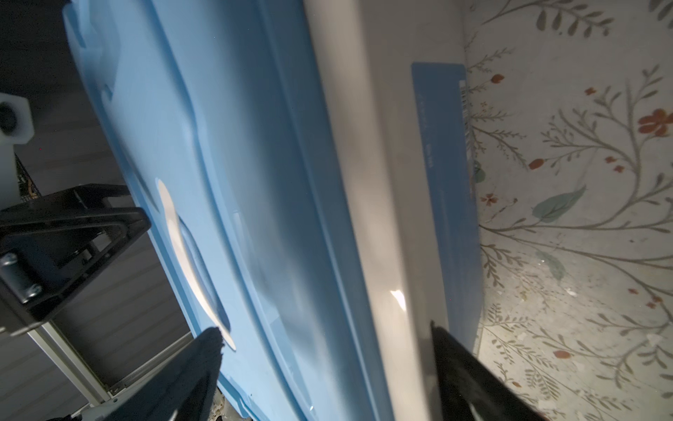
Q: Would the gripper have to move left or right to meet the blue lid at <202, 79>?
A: Left
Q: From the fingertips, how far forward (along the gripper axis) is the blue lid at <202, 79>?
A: 0.7 cm
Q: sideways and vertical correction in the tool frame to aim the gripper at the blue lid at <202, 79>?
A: 3.0 cm left / 8.7 cm up
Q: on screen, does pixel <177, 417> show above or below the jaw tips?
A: Below
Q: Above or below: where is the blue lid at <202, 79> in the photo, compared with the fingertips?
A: Above
